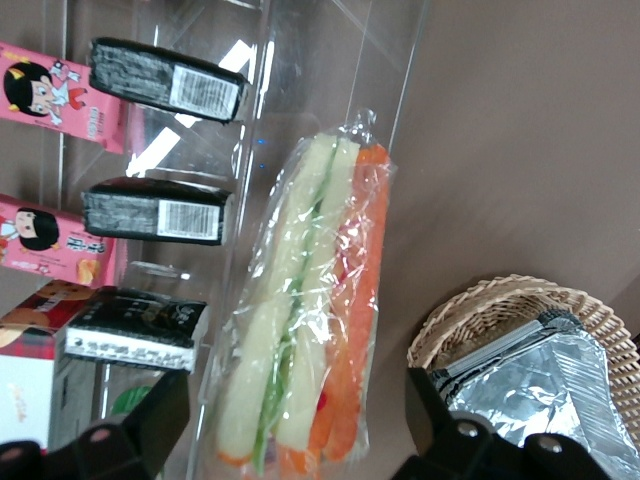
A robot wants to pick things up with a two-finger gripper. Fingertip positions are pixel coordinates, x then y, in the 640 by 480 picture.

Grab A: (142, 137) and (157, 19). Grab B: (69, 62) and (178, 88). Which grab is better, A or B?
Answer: A

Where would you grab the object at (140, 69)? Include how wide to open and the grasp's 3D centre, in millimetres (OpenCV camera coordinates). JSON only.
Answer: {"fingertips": [[176, 133], [190, 40]], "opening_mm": 51, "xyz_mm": [-80, -87, 218]}

